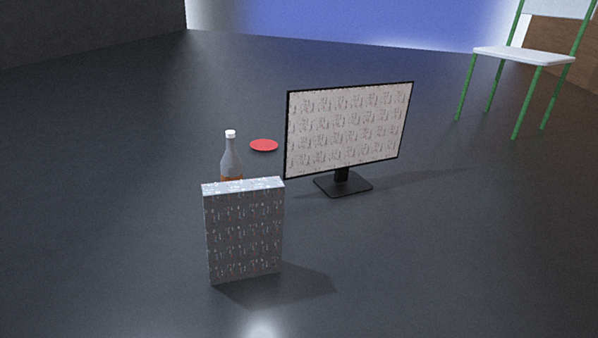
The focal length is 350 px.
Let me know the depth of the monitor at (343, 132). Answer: The monitor at (343, 132) sits 135 cm from the camera.
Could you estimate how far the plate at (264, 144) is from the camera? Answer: The z-distance from the camera to the plate at (264, 144) is 179 cm.
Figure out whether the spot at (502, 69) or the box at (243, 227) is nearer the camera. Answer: Looking at the box at (243, 227) and the spot at (502, 69), what sits nearer the lens is the box at (243, 227).
